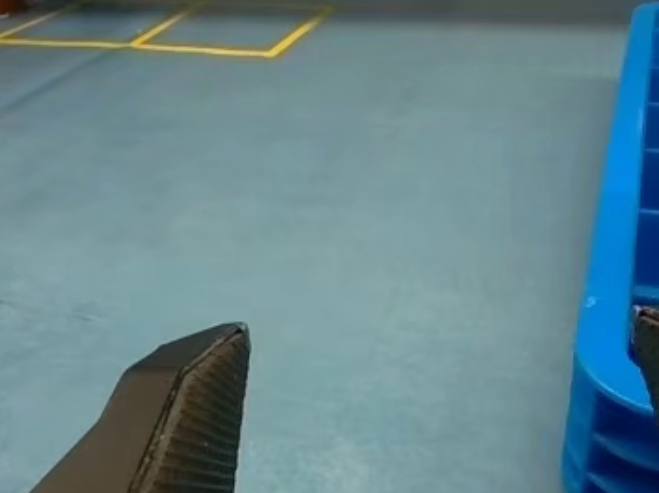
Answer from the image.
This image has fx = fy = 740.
Operator: Of the spot at column 369, row 486 and the blue tray located at column 609, row 326, which is a longer way from the camera?
Robot: The spot at column 369, row 486.
Operator: Estimate the camera's range to the spot at column 278, row 149.
Robot: About 0.440 metres.
Operator: what depth is the spot at column 324, row 322 at
Robot: About 0.300 metres.
Operator: Depth estimate for the spot at column 620, row 147, please.
Robot: About 0.277 metres.
Operator: Work out how far the spot at column 23, row 395 is from the camera's viewpoint.
Robot: About 0.284 metres.
Operator: Which lies at the greater depth: the spot at column 334, row 421 or the spot at column 630, row 90?
Robot: The spot at column 630, row 90.
Operator: In the actual world, the spot at column 324, row 322 is how far from the blue tray located at column 609, row 326?
Robot: About 0.132 metres.
